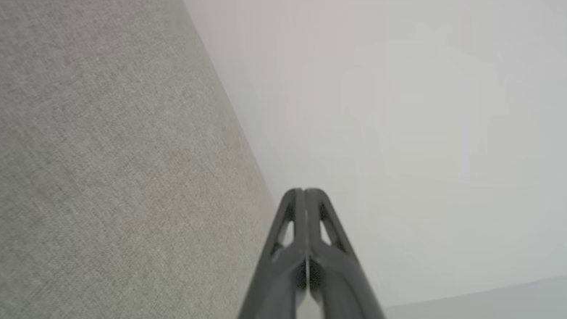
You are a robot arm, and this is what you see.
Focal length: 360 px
1. For point (321, 85) and point (223, 184), which is farther from the camera?
Point (321, 85), by depth.
2. For point (425, 291) and point (151, 54), which is farther from the camera?
Point (425, 291), by depth.
3. For point (542, 193) and point (145, 93), which is farther from the camera?
Point (542, 193), by depth.
4. distance from camera to point (449, 170)?
That's 0.66 meters.
5. What's the spatial distance between point (449, 170) and point (151, 54)?
Best guess: 0.57 meters.
6. How far apart, point to point, are point (425, 291) and point (542, 193)?
About 0.34 meters, straight-line.
7. Roughly how far is point (145, 93) from point (321, 85) in the actual scene?
Just about 0.38 meters.
